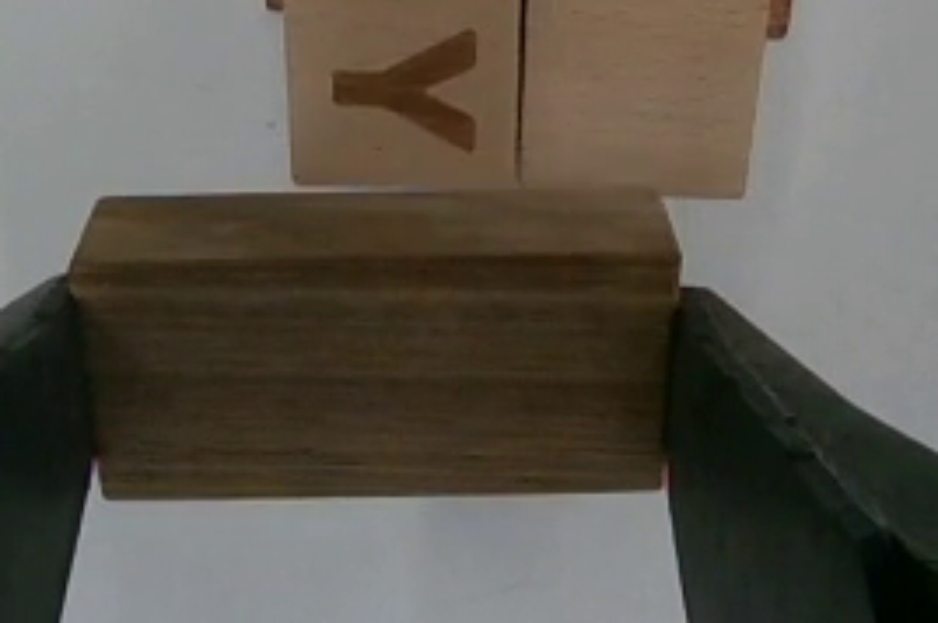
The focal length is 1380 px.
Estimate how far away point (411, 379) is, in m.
0.14
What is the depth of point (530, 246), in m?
0.14
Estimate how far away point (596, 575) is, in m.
0.31
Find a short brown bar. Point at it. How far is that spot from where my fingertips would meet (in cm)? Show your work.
Where the fingertips would meet: at (380, 310), depth ~ 14.9 cm
Short brown bar: at (288, 341), depth ~ 13.5 cm
Forward = object depth - fingertip depth = 13.5 - 14.9 = -1.4 cm
Right of the fingertips ~ -0.8 cm
Down from the fingertips ~ 0.1 cm
Total distance = sqrt(forward**2 + right**2 + down**2) = sqrt((-1.4)**2 + (-0.8)**2 + 0.1**2) = 1.6 cm
